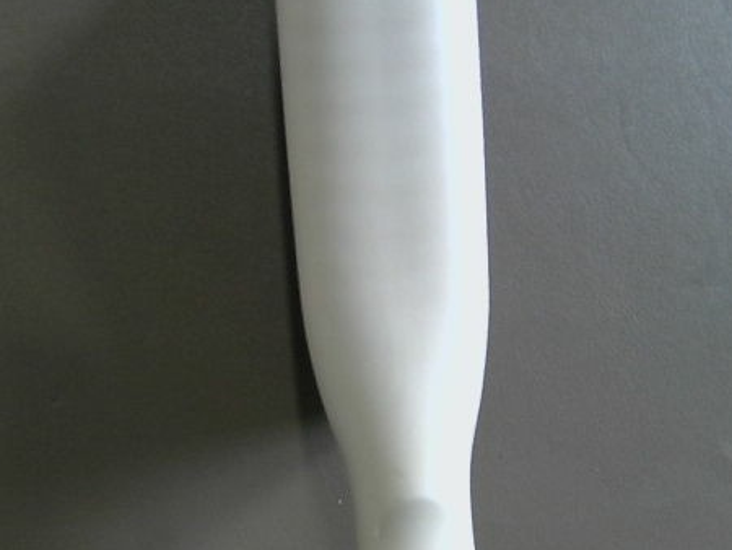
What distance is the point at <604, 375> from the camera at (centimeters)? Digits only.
21.4
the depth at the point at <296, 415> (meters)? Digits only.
0.208
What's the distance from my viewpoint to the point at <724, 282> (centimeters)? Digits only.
21.6
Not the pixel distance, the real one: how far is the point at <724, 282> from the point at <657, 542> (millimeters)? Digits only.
76
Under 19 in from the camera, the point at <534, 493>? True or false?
True.
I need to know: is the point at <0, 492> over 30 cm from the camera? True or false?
False.
